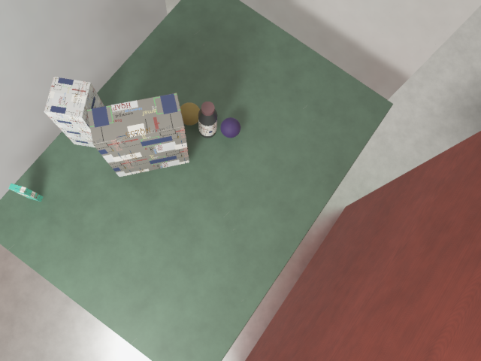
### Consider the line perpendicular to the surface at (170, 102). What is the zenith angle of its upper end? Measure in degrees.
around 0 deg

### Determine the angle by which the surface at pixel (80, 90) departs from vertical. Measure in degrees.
around 90 deg

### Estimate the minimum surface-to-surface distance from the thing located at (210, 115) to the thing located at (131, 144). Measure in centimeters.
around 4.1 centimetres

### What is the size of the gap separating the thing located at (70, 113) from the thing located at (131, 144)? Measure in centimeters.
around 2.2 centimetres

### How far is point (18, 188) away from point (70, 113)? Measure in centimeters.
around 21.3 centimetres

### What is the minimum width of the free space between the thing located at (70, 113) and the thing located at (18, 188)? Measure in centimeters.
around 14.7 centimetres

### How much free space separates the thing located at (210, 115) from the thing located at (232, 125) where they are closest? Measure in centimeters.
around 0.9 centimetres

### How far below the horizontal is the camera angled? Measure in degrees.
around 75 deg

